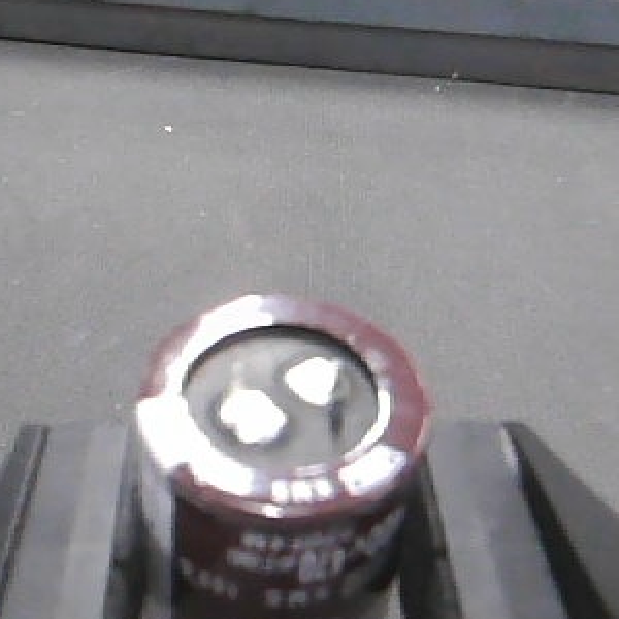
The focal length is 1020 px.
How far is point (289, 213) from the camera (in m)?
0.631
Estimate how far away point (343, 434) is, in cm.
10.2
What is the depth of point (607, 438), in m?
0.493
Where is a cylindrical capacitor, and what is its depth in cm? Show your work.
Location: (283, 409)
Endpoints: (142, 480), (397, 542)
Size in pixels = √((397 - 142)² + (542 - 480)²) = 262 px
Actual size ≈ 2.6 cm
Distance from the camera = focal length · actual size / size in pixels = 1020 · 2.6 / 262 = 10.1 cm
